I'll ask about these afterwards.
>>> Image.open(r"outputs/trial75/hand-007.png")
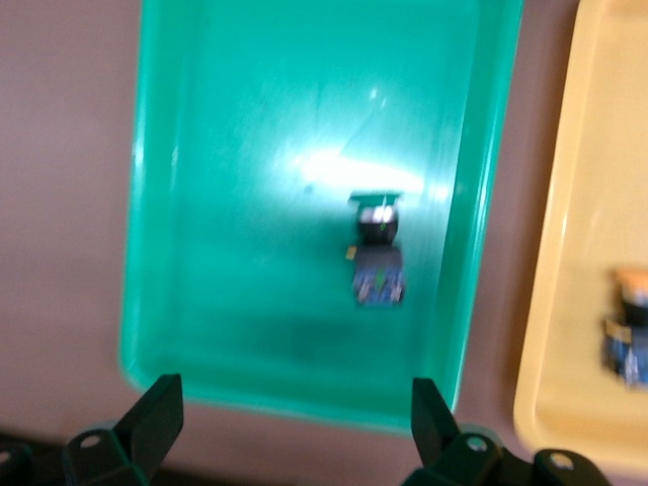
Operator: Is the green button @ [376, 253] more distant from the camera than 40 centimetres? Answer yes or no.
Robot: No.
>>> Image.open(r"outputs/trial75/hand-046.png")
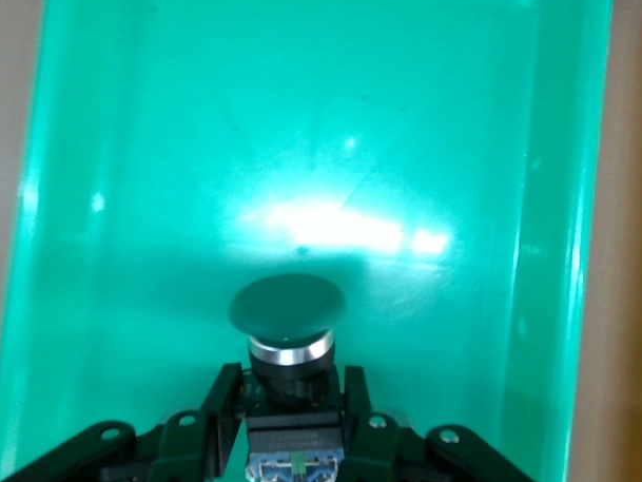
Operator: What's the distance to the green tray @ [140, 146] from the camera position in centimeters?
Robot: Roughly 20.3 centimetres.
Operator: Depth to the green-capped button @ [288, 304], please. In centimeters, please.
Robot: Roughly 14.5 centimetres.
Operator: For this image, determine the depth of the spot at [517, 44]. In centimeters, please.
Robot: Roughly 20.6 centimetres.
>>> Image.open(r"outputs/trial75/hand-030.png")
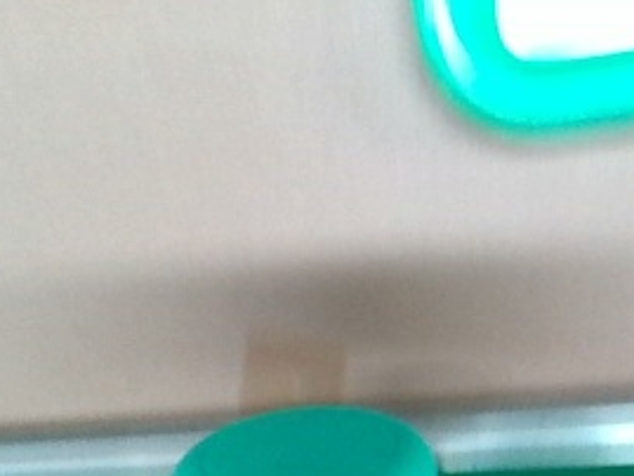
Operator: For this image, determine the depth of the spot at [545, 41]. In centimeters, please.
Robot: Roughly 24.4 centimetres.
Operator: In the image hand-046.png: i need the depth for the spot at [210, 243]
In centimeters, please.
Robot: Roughly 20.2 centimetres.
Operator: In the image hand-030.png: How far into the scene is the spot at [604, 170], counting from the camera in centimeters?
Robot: Roughly 24.5 centimetres.
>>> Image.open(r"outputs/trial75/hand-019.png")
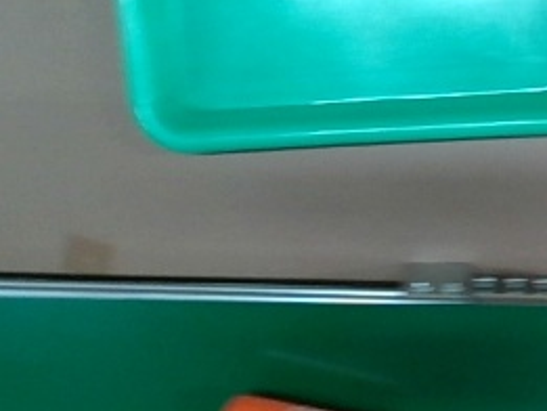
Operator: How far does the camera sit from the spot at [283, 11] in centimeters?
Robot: Roughly 44.5 centimetres.
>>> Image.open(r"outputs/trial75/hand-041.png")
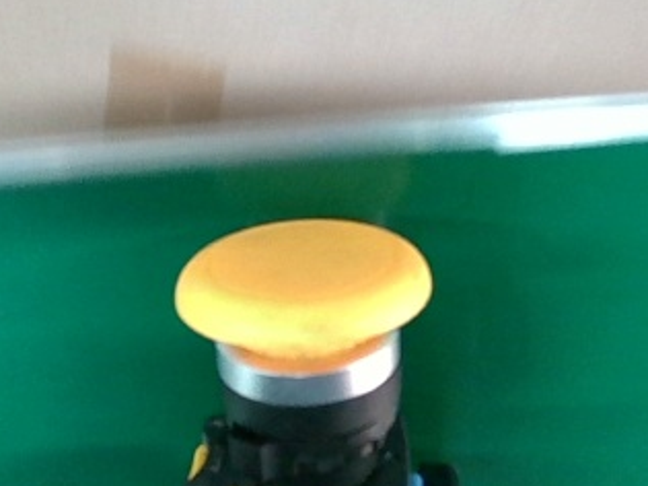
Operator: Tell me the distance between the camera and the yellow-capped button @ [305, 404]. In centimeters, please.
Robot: Roughly 12.5 centimetres.
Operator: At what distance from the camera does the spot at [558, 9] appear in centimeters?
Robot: Roughly 19.7 centimetres.
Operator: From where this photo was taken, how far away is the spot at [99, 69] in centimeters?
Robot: Roughly 20.7 centimetres.
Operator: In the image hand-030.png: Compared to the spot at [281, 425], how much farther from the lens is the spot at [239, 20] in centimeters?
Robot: Roughly 10.8 centimetres.
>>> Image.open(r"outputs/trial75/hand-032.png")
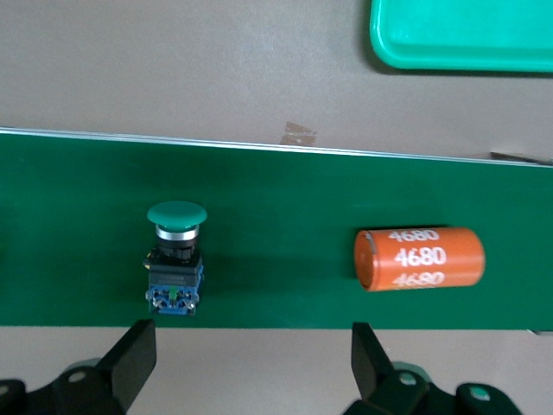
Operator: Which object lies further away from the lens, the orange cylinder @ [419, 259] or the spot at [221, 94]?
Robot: The spot at [221, 94].
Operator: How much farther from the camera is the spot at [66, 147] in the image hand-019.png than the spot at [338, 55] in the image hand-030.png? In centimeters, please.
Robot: 23.7 centimetres.
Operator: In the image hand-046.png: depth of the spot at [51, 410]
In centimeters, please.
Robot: Roughly 19.0 centimetres.
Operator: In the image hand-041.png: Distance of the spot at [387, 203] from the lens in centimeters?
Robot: Roughly 16.4 centimetres.
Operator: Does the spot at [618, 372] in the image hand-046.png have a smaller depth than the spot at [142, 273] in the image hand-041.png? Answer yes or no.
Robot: No.
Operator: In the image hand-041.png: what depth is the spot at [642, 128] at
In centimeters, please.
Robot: Roughly 15.0 centimetres.
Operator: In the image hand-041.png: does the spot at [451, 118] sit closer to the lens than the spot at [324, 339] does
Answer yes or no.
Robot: No.
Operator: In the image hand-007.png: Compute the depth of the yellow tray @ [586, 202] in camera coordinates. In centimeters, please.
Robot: Roughly 28.0 centimetres.
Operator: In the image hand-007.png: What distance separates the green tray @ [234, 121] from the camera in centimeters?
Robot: Roughly 29.3 centimetres.
